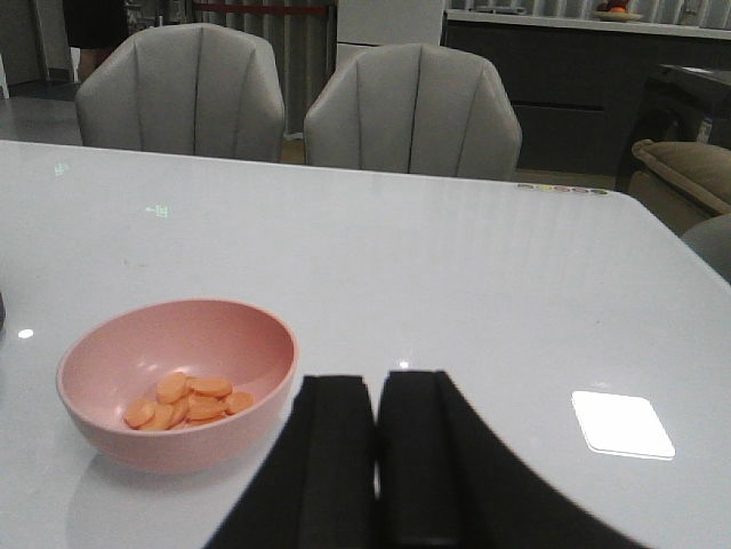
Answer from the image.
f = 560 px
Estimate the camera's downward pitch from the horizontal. 26°.
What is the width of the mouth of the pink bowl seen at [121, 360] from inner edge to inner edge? 5.3 in.
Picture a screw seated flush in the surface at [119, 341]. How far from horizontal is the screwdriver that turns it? 22°.
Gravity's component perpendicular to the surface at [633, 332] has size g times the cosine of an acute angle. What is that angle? 0°.
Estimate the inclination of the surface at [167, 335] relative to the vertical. 25°.
